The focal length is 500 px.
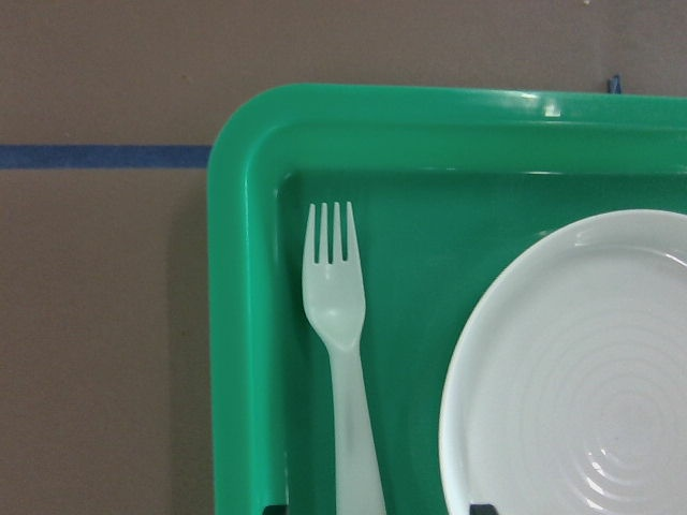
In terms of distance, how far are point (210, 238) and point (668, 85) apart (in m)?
0.227

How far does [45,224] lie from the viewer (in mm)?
197

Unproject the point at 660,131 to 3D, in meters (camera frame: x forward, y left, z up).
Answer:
(0.199, -0.127, 0.051)

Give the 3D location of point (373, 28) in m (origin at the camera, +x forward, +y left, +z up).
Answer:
(0.222, -0.013, 0.103)

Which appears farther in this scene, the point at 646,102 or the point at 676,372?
the point at 676,372

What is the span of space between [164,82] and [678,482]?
27.7cm

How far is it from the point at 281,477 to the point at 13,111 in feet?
0.591

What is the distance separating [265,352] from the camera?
18.5cm

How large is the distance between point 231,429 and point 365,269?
0.268 feet

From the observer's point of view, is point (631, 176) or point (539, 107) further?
point (631, 176)

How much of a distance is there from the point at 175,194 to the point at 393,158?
0.297ft

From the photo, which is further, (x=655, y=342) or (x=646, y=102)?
(x=655, y=342)

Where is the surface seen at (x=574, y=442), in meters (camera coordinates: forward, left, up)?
(0.209, -0.097, -0.077)

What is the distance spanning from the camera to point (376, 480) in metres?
0.191

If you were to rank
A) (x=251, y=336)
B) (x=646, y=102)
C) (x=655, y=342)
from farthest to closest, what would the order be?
(x=655, y=342) > (x=646, y=102) > (x=251, y=336)

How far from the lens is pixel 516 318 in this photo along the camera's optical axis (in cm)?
20.9

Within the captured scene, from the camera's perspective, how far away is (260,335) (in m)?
0.181

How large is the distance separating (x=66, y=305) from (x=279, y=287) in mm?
84

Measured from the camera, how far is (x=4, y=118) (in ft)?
0.650

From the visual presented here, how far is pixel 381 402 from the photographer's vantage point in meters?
0.204

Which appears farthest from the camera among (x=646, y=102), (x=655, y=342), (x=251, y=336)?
(x=655, y=342)

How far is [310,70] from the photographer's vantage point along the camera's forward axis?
0.216 metres

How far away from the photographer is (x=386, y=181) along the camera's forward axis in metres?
0.212
